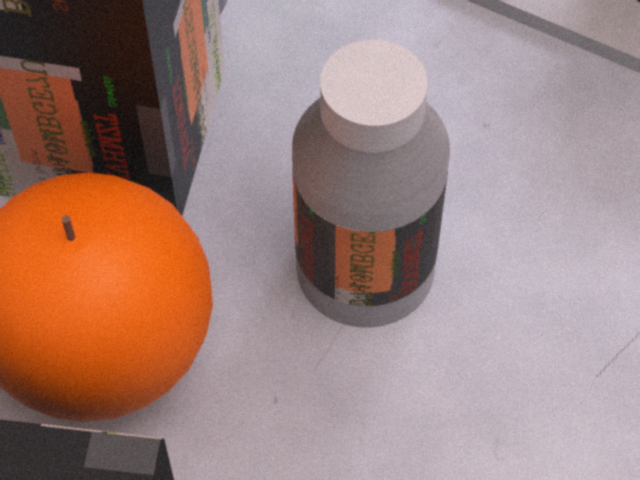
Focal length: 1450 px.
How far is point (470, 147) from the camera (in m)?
0.518
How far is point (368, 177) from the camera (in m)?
0.413
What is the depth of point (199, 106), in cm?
50.0
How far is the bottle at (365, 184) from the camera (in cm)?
42.9
